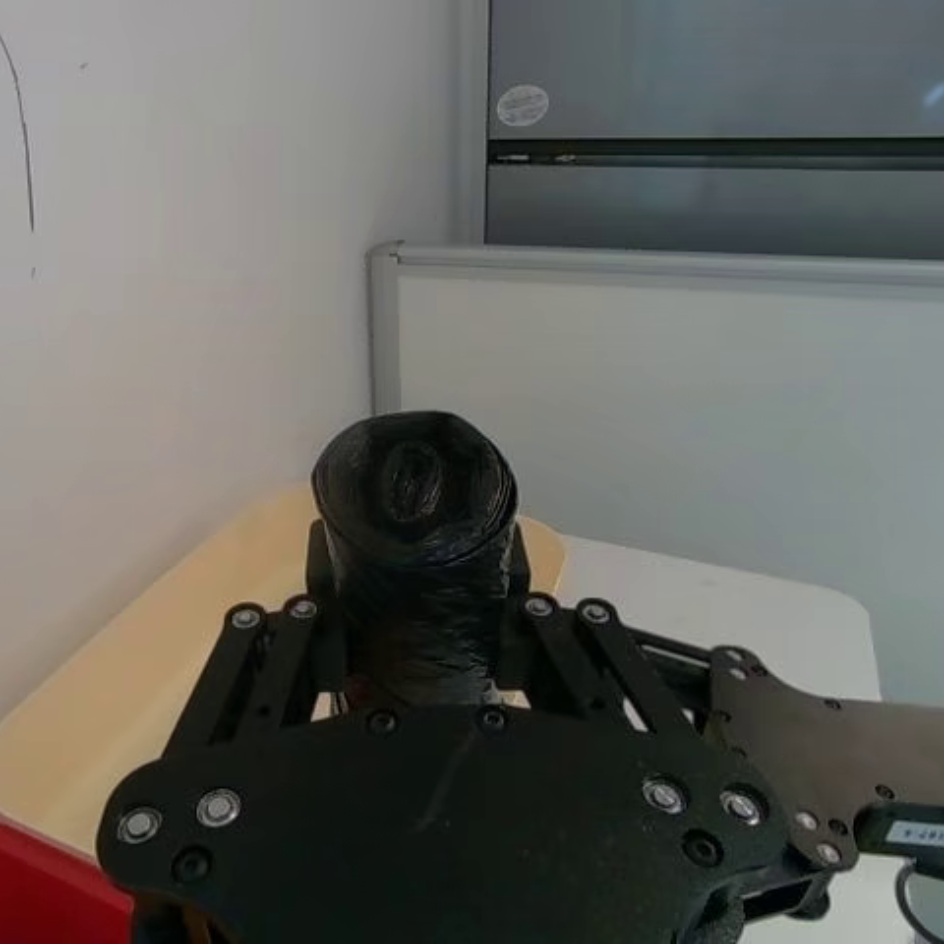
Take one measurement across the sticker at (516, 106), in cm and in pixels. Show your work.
Actual size ≈ 5.9 cm
Opposite edges: (498, 106), (547, 106)
Size in pixels = 547 - 498 = 49 px
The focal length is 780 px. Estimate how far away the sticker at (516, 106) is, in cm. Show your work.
Depth = focal length × actual size / size in pixels = 780 × 5.9 / 49 = 93.9 cm
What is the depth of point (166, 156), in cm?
52.9
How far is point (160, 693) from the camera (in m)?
0.512
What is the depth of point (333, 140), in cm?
71.9
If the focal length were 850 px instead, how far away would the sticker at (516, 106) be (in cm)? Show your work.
Depth = focal length × actual size / size in pixels = 850 × 5.9 / 49 = 102.3 cm
